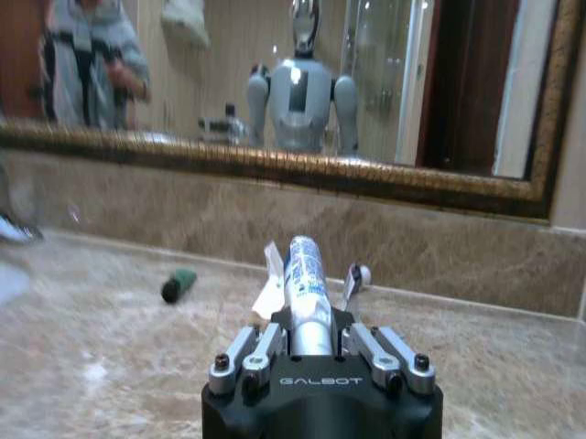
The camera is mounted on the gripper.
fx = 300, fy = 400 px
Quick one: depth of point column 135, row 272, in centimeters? 52.2 cm.
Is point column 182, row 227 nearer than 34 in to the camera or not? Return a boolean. True
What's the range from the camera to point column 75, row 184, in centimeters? 64.0 cm.
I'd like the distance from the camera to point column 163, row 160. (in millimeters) 603 mm.
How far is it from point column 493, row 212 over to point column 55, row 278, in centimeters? 74.5 cm.
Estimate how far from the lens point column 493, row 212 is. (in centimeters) 54.1 cm.
